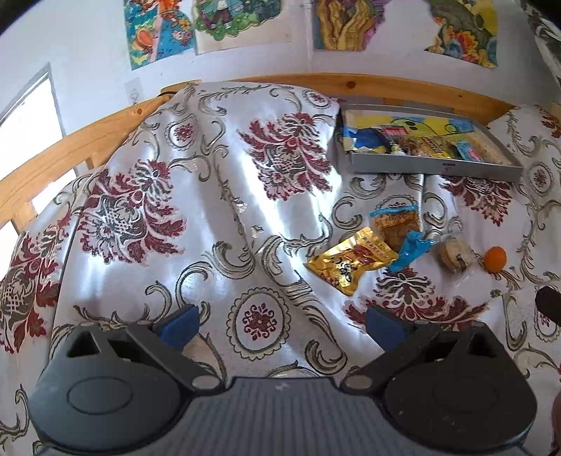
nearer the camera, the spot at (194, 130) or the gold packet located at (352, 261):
gold packet located at (352, 261)
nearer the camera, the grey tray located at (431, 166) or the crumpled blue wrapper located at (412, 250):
crumpled blue wrapper
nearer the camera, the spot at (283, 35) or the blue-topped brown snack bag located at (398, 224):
blue-topped brown snack bag located at (398, 224)
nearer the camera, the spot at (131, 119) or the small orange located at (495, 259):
small orange located at (495, 259)
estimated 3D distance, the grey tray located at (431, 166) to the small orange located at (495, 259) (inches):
7.0
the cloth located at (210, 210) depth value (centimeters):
33.0
